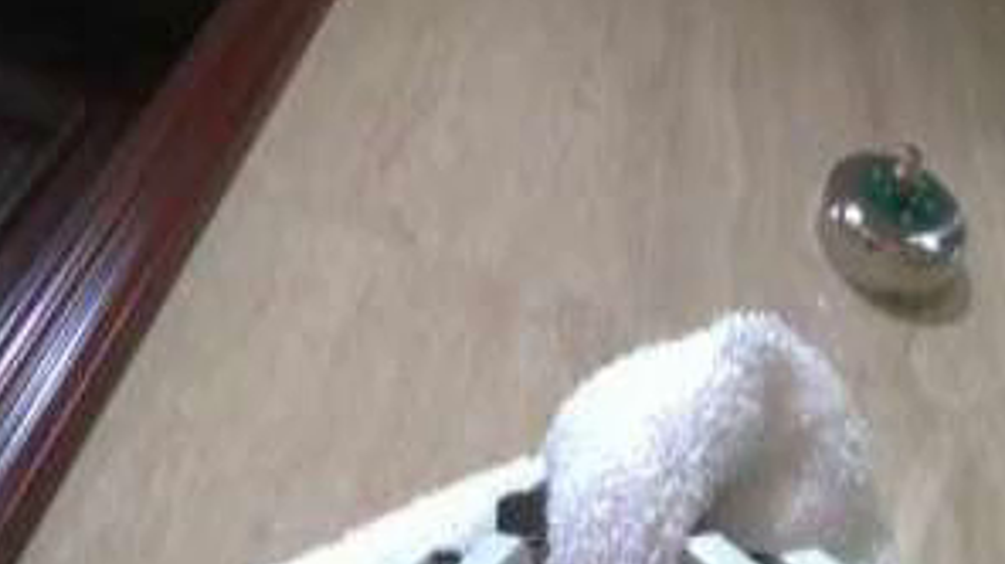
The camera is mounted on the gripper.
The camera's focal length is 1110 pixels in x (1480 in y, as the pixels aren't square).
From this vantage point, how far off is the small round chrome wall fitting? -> 65.6 cm from the camera.
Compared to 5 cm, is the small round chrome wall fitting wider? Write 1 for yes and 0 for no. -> 1
